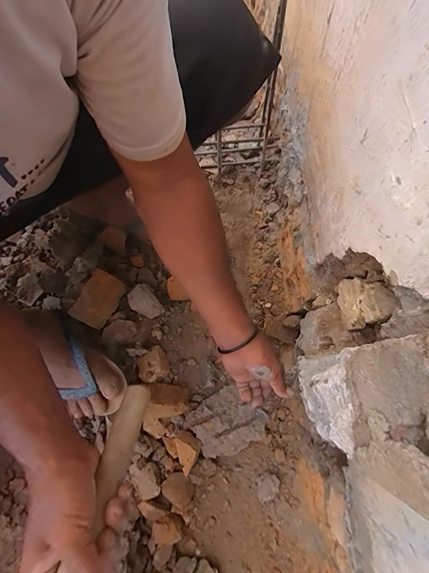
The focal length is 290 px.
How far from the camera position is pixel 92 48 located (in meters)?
0.197

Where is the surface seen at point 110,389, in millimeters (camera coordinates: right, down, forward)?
(-181, 178, 508)

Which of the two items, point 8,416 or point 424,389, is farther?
point 8,416

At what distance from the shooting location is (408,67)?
22.0 centimetres

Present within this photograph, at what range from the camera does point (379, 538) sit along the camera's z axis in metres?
0.315

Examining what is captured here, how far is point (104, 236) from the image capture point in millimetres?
657

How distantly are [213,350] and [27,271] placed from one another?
0.453 meters

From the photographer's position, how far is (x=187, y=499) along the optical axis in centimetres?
55.6

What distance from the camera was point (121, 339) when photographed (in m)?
0.590

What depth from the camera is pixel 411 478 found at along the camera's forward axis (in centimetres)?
16.8

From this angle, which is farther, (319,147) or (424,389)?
(319,147)

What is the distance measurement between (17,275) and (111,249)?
0.706 ft

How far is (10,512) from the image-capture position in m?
0.447

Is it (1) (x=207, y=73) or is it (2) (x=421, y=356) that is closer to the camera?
(2) (x=421, y=356)

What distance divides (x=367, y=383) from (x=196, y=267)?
231 mm

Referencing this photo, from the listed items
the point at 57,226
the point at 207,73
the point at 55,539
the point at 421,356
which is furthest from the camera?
the point at 57,226

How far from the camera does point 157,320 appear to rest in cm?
65.1

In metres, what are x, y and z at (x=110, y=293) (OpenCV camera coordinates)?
(-0.208, 0.013, 0.583)

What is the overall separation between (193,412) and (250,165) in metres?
0.608

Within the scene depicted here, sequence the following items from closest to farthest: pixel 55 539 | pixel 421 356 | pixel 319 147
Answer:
pixel 421 356
pixel 55 539
pixel 319 147

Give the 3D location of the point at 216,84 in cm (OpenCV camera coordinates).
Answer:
(0.3, -25.7, 37.3)

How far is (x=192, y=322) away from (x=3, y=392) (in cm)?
40.7

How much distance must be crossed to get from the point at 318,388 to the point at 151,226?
0.266m
